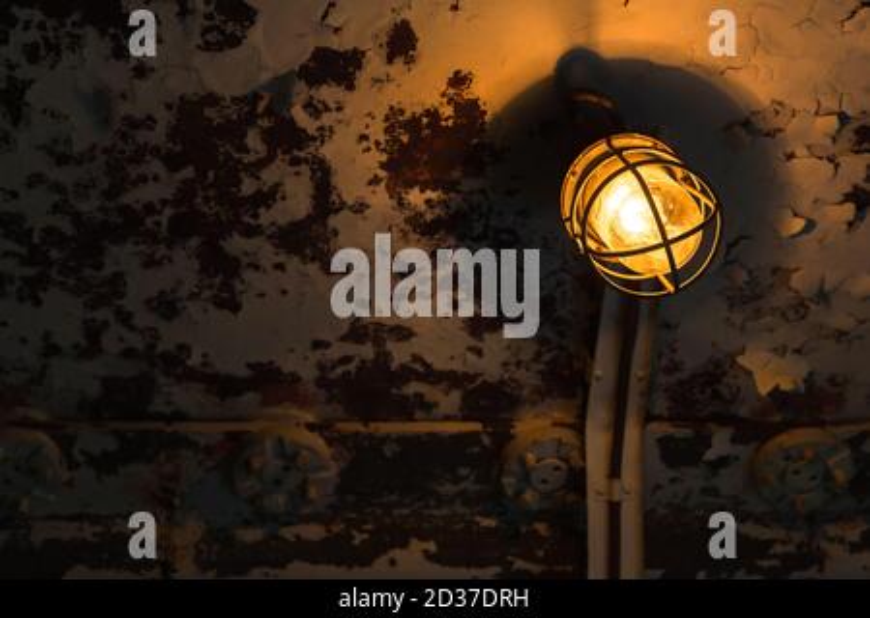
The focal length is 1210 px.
For my lab report, what is the width of the glowing light bulb at (640, 221)?
[1] 0.080 meters [2] 0.133 meters [3] 0.049 meters [4] 0.030 meters
1
Measure the width of the vertical pipe at (604, 431) from the image.
[1] 0.057 meters [2] 0.027 meters [3] 0.013 meters [4] 0.006 meters
2
Please check if the metal cage around bulb at (640, 215)'s width goes beyond 0.18 meters.
[1] Yes [2] No
2
